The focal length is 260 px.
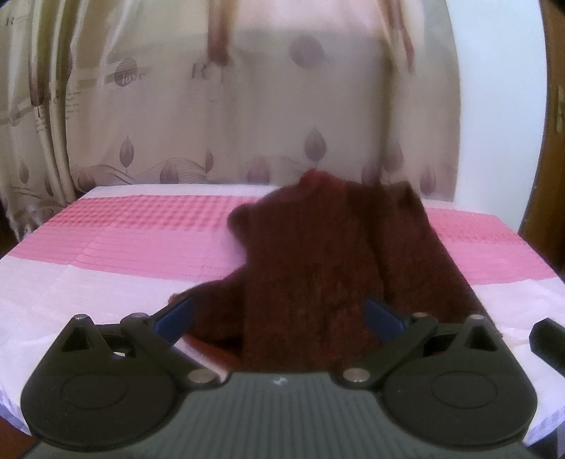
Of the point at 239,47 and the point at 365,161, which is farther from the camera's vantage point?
the point at 365,161

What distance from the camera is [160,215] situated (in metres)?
0.480

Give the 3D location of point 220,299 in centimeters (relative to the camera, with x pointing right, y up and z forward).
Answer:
(-6.1, -6.6, 25.1)

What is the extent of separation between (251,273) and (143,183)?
22.10 inches

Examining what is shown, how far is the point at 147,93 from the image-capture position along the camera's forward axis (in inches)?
20.54

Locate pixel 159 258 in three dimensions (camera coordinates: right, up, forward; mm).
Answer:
(-182, -37, 360)

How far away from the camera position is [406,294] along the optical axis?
0.694 ft

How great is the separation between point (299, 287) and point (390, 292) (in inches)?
3.21

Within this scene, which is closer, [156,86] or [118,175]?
[156,86]

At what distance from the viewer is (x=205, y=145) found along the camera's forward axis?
23.10 inches

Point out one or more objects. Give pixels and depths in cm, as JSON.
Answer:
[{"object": "knit garment", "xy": [318, 261], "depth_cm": 25.4}]

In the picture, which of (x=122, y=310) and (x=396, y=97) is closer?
(x=122, y=310)

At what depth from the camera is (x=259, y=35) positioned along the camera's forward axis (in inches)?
18.04

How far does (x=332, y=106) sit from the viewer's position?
54.0 centimetres

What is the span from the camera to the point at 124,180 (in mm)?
643

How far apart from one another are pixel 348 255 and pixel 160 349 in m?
0.219

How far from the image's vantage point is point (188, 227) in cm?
44.2

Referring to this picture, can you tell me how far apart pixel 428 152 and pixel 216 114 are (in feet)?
1.713
